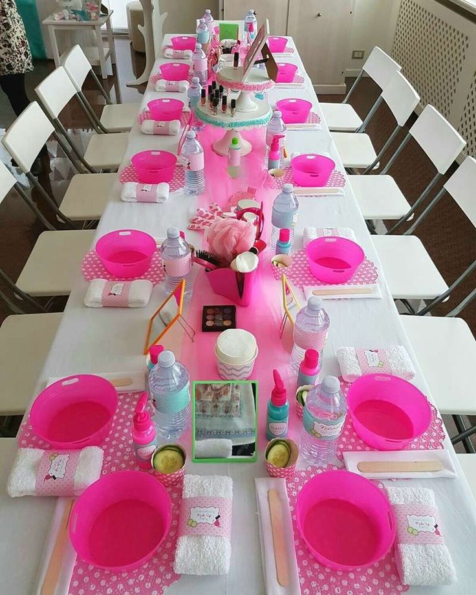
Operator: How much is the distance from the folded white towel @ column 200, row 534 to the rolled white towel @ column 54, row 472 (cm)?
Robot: 27
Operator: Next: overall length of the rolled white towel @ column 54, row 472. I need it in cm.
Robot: 16
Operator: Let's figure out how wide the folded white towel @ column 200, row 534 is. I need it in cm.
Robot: 8
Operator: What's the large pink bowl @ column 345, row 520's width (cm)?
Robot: 15
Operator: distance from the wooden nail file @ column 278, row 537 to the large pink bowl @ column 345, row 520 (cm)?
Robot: 12
